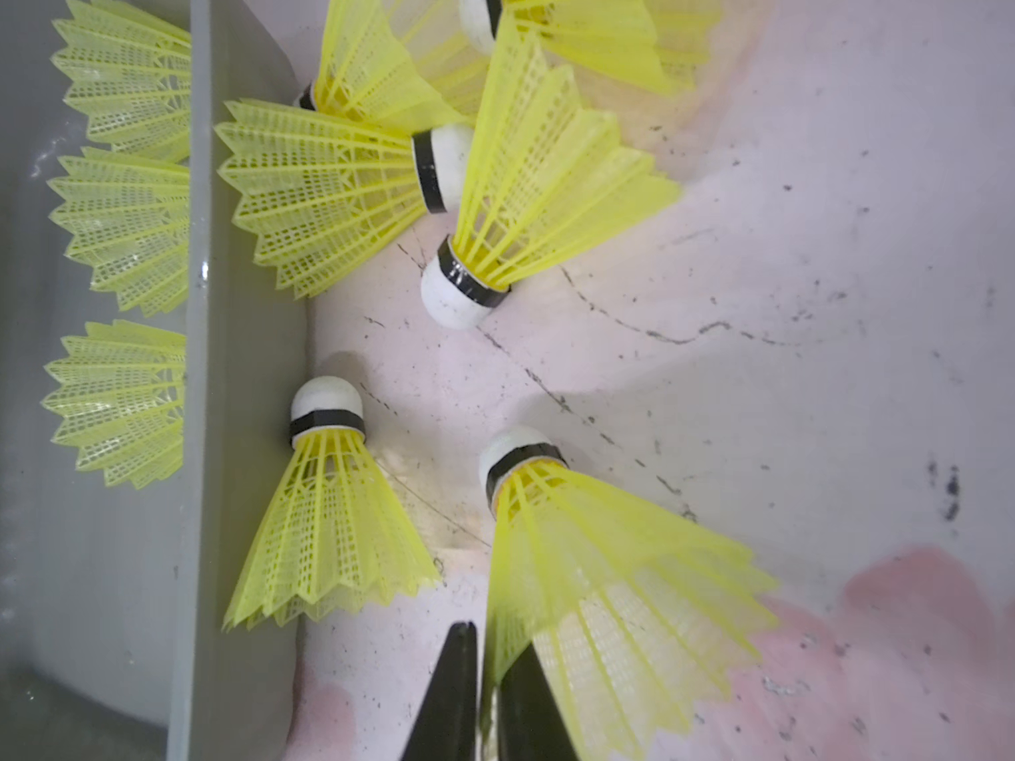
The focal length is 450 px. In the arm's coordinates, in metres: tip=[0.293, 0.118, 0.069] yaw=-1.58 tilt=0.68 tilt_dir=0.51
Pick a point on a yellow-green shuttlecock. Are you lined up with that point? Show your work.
Yellow-green shuttlecock: at (124, 59)
Going straight down, the gripper lands at: (546, 575)
Error right in the image ≈ -0.155 m
Error up in the image ≈ 0.181 m
Image right, in the arm's axes = (cos(yaw), sin(yaw)) = (cos(-1.58), sin(-1.58)) = (-0.009, -1.000)
Image up, in the arm's axes = (-sin(yaw), cos(yaw)) = (1.000, -0.009)
Move = error right · image right + error up · image up = -0.155 · (-0.009, -1.000) + 0.181 · (1.000, -0.009) = (0.182, 0.153) m
Target = tip + move = (0.293, 0.118) + (0.182, 0.153) = (0.475, 0.271) m
Distance to move = √(0.182² + 0.153²) = 0.238 m
Lined up (within 0.02 m)? 0.238 ≥ 0.02, so no
